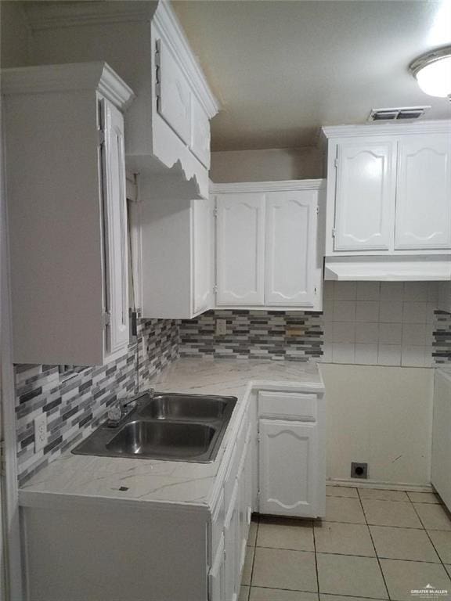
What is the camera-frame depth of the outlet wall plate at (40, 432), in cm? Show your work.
Edge pixels: (41, 413), (42, 451)
Physical size across the view: about 12.6 cm
Size in pixels = sqrt((42 - 41)^2 + (451 - 413)^2) = 38 px
Focal length: about 400 px
Depth = focal length * physical size / size in pixels = 400 * 12.6 / 38 = 132.6 cm
